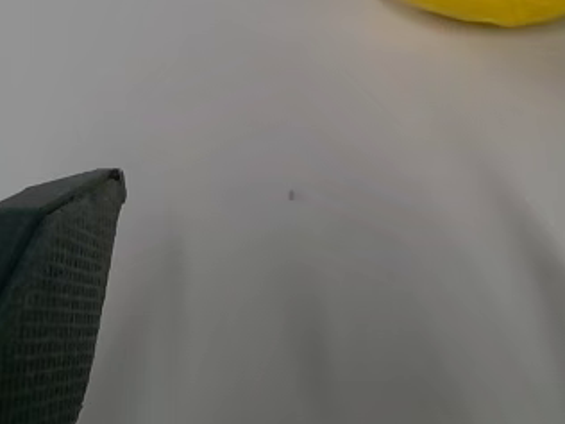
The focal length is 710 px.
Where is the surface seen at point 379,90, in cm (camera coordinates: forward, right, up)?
(17.8, 2.5, 3.1)

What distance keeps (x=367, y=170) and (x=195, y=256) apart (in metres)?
0.045

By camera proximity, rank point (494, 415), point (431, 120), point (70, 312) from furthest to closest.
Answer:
point (431, 120), point (494, 415), point (70, 312)

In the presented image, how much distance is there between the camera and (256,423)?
0.397 feet

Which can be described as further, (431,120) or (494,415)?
(431,120)

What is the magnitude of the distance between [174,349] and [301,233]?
1.41 inches

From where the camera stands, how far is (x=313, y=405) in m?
0.124

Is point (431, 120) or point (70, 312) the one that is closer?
point (70, 312)

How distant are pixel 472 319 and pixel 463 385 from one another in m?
0.014

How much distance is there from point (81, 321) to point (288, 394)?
48 mm

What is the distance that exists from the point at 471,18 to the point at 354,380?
121 mm

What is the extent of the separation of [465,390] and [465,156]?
6.0 cm

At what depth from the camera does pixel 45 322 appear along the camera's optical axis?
0.250ft

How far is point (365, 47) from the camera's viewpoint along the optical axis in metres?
0.190

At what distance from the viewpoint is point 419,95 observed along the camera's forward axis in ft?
0.583

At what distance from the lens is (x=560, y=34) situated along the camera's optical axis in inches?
7.87

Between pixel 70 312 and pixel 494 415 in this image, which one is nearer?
pixel 70 312

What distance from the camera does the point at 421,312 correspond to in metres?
0.137

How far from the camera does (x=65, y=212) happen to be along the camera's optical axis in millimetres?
83

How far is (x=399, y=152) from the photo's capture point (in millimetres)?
164

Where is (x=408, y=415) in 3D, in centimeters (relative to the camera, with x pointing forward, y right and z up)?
(12.3, 2.2, -3.5)

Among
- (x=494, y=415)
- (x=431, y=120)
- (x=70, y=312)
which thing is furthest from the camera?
(x=431, y=120)

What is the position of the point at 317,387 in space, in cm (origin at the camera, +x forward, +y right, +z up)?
(12.6, 0.6, -3.0)
